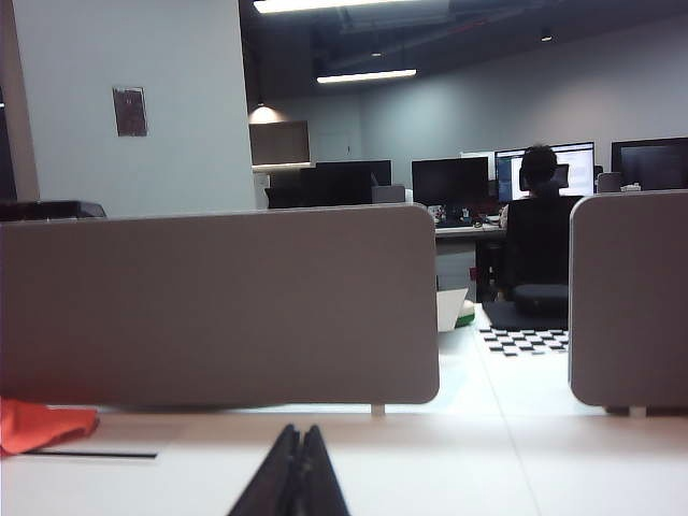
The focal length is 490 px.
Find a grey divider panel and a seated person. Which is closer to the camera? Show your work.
Grey divider panel: pixel (215, 306), depth ≈ 78.8 cm
Seated person: pixel (539, 166), depth ≈ 270.0 cm
Comparison: 78.8 < 270.0
Closer: grey divider panel
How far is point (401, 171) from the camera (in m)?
5.822
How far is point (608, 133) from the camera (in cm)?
511.3
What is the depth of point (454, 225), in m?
3.881
